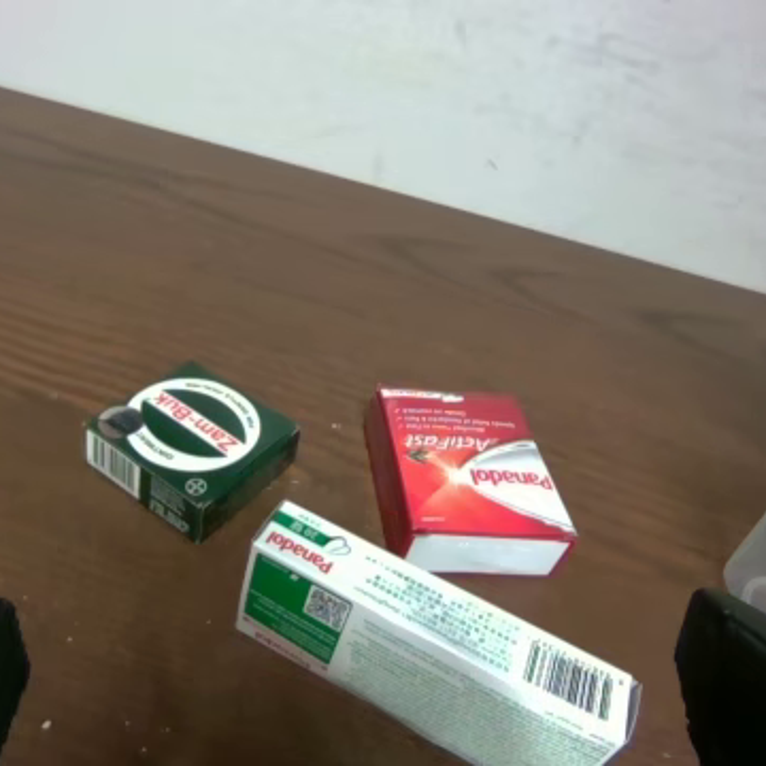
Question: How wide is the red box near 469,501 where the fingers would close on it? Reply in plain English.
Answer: The width across the red box near 469,501 works out to 7.7 centimeters.

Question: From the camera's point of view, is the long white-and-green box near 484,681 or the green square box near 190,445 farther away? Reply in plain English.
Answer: Given the green square box near 190,445 and the long white-and-green box near 484,681, the farther one from the lens is the green square box.

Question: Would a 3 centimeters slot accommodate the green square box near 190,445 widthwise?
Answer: Nope.

